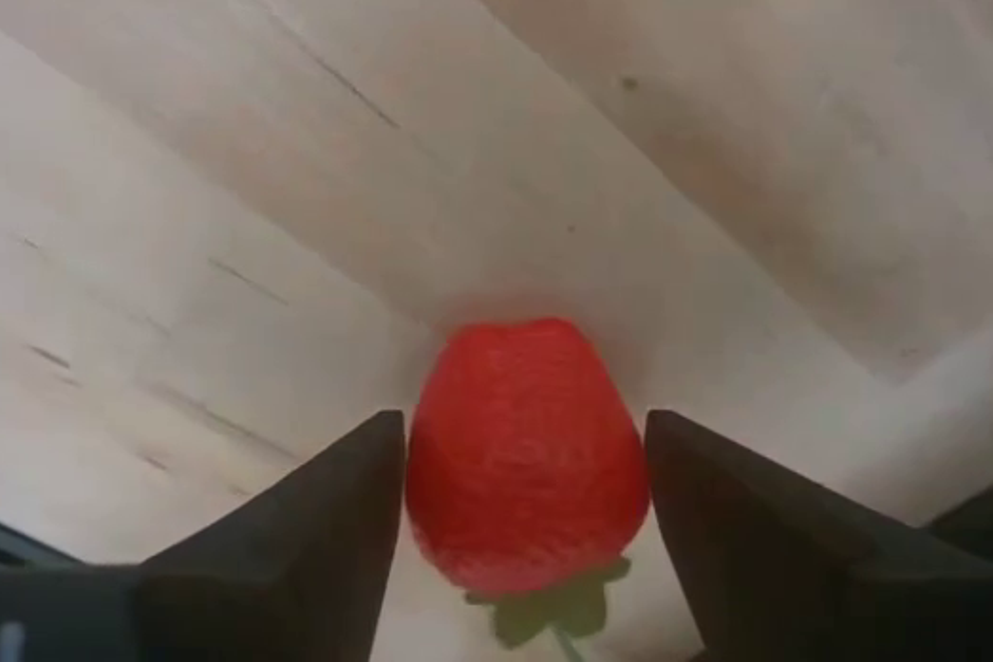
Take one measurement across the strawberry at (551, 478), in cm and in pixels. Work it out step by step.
Physical span ≈ 3.8 cm
Opposite edges: (408, 495), (643, 468)
Apparent span = √((643 - 408)² + (495 - 468)²) = 237 px
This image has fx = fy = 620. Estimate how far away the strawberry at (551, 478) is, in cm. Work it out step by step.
Distance from the camera = focal length · physical span / apparent span = 620 · 3.8 / 237 = 9.9 cm
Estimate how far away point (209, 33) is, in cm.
8.7
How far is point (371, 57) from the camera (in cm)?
8.8
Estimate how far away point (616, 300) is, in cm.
10.7
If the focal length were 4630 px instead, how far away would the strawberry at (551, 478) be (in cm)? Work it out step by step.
Distance from the camera = focal length · physical span / apparent span = 4630 · 3.8 / 237 = 74.2 cm
